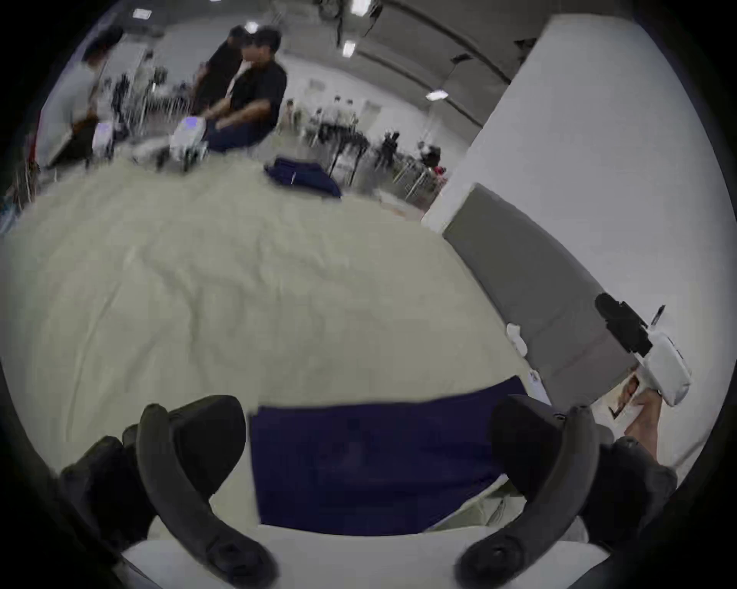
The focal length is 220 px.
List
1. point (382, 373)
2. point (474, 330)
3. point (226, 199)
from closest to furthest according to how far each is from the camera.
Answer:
1. point (382, 373)
2. point (226, 199)
3. point (474, 330)

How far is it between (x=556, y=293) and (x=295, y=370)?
813 millimetres

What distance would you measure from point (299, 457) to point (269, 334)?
0.16 metres

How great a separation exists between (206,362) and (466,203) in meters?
1.23

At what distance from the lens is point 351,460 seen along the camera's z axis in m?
0.20

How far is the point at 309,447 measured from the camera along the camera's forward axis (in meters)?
0.19

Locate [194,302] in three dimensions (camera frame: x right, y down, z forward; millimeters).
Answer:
(-240, 9, 239)

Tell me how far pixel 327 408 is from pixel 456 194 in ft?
4.83

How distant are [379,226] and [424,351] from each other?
1.671 feet

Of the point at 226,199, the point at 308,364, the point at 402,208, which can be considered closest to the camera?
the point at 308,364

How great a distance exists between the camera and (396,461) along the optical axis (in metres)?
0.21

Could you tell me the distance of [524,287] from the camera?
2.285 ft

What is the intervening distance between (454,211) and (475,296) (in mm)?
615

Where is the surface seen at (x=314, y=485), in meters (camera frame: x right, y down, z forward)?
(-0.055, 0.192, 0.161)

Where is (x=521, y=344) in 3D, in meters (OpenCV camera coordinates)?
(0.532, 0.171, 0.631)

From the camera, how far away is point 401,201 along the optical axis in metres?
3.59

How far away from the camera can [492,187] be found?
1013 millimetres

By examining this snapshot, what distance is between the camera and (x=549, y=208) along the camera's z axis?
696mm

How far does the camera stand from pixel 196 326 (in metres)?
0.22

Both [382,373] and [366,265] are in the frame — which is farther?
[366,265]

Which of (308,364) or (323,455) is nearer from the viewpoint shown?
(323,455)

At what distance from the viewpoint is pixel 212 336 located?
0.23 meters

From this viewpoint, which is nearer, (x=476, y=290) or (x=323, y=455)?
(x=323, y=455)
